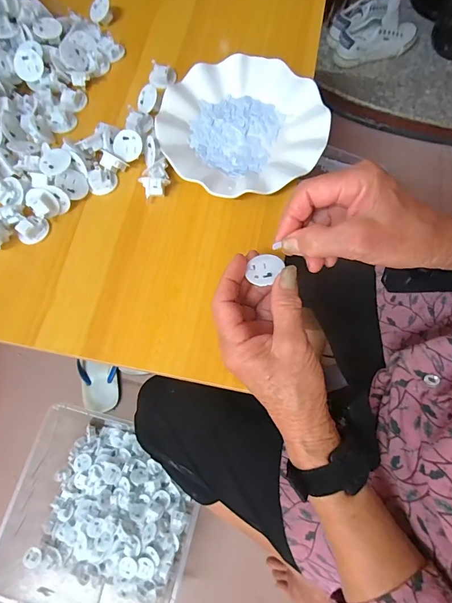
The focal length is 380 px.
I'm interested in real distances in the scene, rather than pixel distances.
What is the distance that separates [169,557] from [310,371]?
574mm

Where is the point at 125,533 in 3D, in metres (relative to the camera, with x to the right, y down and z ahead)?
(-0.177, 0.406, 0.655)

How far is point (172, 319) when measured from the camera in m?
0.359

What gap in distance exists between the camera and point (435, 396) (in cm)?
32.9

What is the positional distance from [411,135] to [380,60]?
0.235 metres

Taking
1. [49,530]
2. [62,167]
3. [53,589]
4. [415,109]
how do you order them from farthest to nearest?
1. [415,109]
2. [49,530]
3. [53,589]
4. [62,167]

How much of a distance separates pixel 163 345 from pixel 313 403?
14.7cm

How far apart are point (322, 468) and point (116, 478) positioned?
55.2 centimetres

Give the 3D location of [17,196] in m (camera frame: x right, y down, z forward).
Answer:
(-0.214, -0.108, 0.386)

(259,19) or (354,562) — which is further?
(259,19)

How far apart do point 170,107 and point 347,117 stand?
2.714 feet

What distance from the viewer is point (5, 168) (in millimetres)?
397

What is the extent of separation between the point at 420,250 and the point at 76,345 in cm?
29.5

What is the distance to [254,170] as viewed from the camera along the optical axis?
1.345 feet

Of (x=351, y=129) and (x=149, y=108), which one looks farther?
(x=351, y=129)

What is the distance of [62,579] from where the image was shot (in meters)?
0.646

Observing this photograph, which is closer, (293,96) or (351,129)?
(293,96)

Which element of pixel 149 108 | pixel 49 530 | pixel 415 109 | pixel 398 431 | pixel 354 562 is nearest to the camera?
pixel 354 562

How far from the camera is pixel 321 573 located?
0.379m

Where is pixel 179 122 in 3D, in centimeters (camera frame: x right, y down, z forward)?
(-5.3, -20.2, 42.6)

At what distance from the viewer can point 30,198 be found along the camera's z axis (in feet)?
1.243

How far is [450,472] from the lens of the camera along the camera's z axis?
0.273m

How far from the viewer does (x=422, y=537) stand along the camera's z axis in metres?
0.302
